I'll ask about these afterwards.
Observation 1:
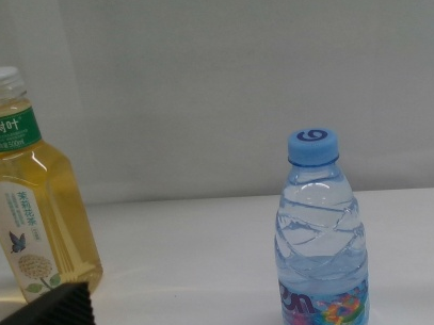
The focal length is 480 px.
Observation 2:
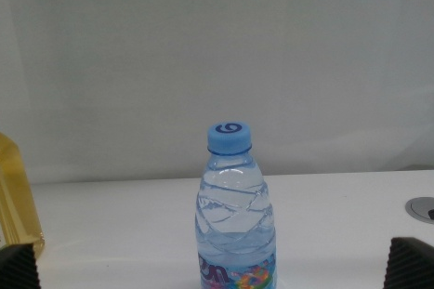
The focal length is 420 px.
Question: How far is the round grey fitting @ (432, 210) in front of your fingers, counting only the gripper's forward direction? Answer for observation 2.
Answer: 0.332 metres

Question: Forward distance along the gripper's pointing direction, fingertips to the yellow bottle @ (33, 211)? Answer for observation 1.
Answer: 0.250 metres

